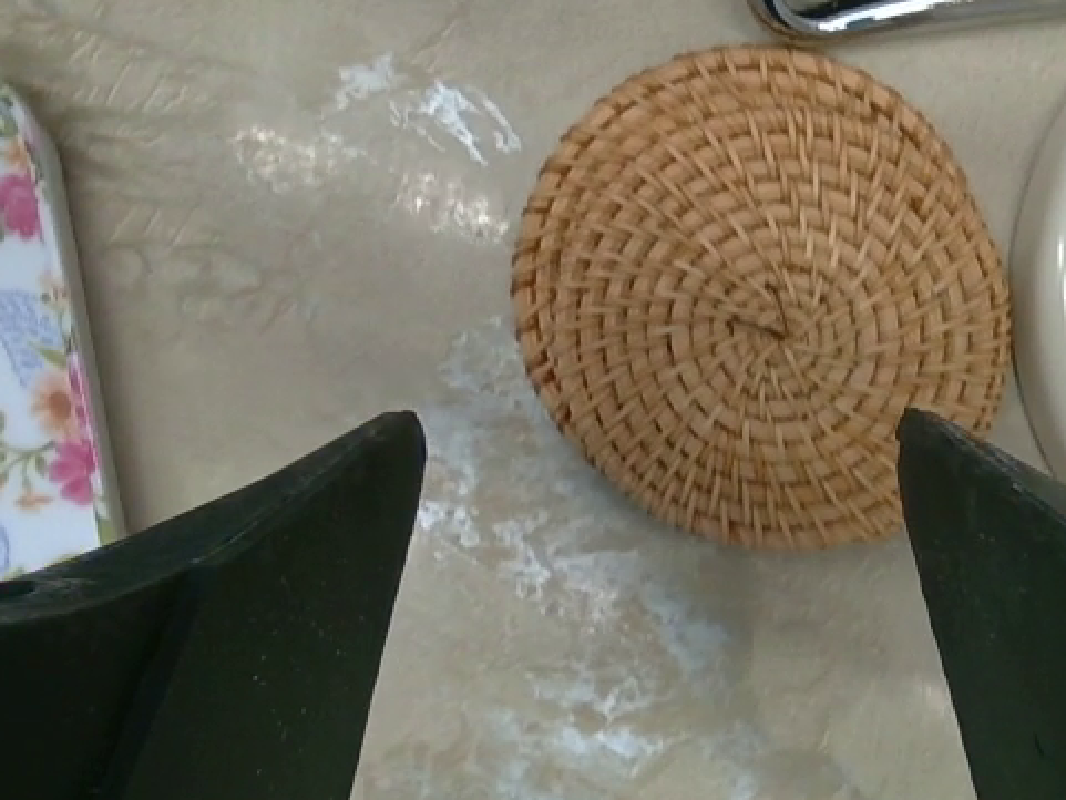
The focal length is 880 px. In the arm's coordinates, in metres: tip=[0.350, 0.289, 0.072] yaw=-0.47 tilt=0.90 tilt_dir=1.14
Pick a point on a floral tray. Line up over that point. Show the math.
Floral tray: pixel (23, 453)
Spot straight below the gripper: (668, 414)
Offset right in the picture ≈ -0.155 m
Offset up in the picture ≈ -0.010 m
Picture right, in the arm's axes = (cos(yaw), sin(yaw)) = (cos(-0.47), sin(-0.47)) = (0.892, -0.453)
Picture up, in the arm's axes = (-sin(yaw), cos(yaw)) = (0.453, 0.892)
Move = offset right × picture right + offset up × picture up = -0.155 × (0.892, -0.453) + (-0.010) × (0.453, 0.892) = (-0.143, 0.061) m
Target = tip + move = (0.350, 0.289) + (-0.143, 0.061) = (0.207, 0.350) m
Distance to move = √((-0.143)² + 0.061²) = 0.155 m
Already lined up (within 0.02 m)? 0.155 ≥ 0.02, so no
